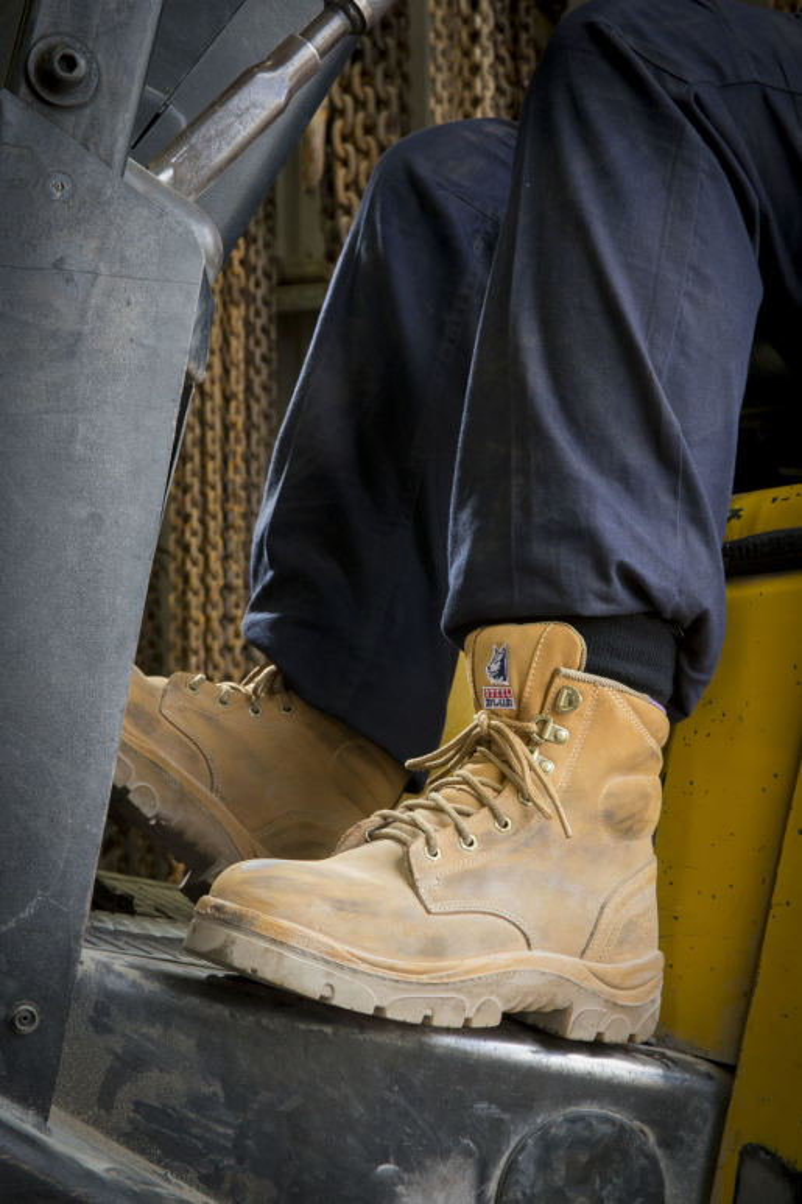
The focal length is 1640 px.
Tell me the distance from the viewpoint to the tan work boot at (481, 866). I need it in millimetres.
~1029 millimeters.
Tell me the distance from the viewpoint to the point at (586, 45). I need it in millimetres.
~1128 millimeters.
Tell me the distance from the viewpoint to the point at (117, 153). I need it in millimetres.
~863 millimeters.
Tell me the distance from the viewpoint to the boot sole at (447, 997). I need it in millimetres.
~988 millimeters.
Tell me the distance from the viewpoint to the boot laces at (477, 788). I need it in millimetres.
~1051 millimeters.
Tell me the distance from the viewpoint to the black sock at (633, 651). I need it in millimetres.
~1072 millimeters.
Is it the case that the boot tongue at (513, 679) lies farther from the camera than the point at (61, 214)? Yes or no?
Yes.
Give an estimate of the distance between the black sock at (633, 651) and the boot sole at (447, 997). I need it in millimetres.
~254 millimeters.
